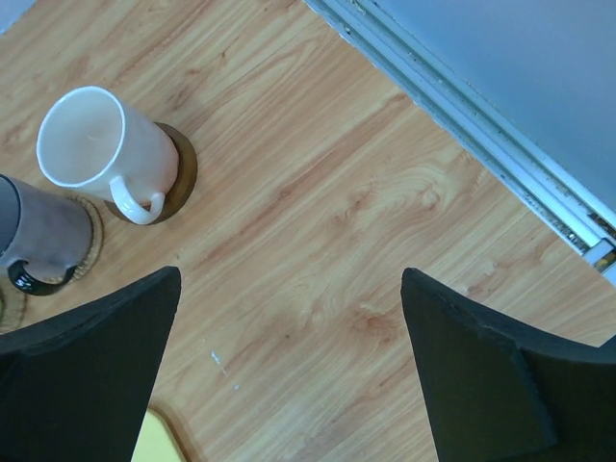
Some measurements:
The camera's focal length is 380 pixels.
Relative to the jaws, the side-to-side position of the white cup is 0.186 m left.
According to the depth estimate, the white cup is 0.347 m from the camera.
